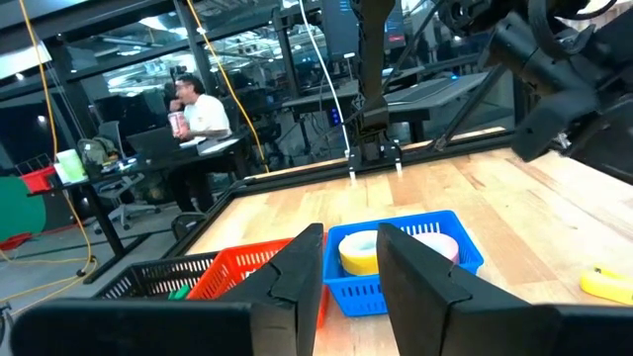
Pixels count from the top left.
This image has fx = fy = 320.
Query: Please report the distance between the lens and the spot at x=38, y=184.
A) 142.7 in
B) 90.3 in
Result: B)
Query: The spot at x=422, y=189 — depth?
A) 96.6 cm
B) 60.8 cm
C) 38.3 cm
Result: B)
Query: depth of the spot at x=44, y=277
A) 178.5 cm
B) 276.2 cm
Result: B)
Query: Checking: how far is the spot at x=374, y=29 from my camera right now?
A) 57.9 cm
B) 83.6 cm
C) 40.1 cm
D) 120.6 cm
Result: A)
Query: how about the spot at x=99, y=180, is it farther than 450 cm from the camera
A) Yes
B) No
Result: B)
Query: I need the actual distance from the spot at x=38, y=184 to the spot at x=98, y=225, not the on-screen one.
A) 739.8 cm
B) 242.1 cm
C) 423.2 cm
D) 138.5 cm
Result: D)
